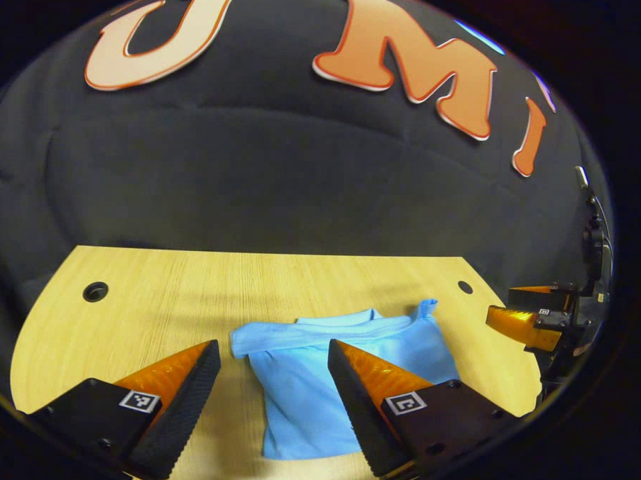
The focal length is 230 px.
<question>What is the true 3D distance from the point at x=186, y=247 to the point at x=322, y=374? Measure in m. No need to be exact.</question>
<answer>around 0.36 m</answer>
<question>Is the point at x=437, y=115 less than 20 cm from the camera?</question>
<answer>nope</answer>
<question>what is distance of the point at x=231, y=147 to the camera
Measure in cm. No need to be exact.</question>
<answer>around 28 cm</answer>
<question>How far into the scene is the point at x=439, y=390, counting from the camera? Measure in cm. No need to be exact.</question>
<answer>around 7 cm</answer>
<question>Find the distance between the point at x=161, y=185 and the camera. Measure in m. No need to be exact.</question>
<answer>around 0.29 m</answer>
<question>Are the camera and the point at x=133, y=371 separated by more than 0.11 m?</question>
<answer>yep</answer>
